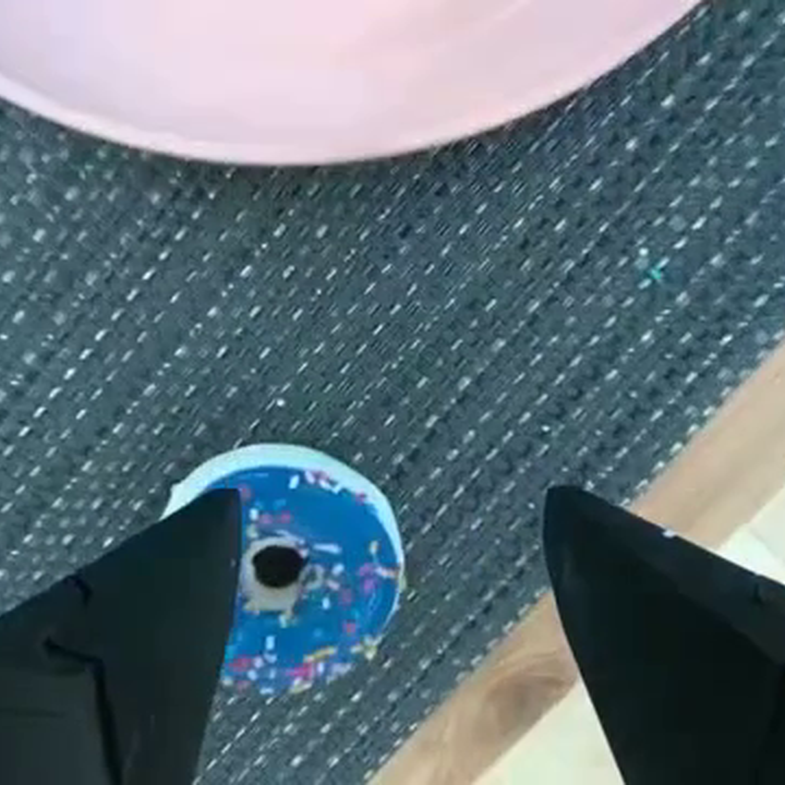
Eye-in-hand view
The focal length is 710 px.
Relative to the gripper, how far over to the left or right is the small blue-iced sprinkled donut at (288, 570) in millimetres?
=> Left by 19 millimetres
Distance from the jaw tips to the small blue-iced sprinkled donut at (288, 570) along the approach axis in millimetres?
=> 21 millimetres
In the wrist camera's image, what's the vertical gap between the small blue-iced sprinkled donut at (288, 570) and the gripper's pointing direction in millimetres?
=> Down by 22 millimetres
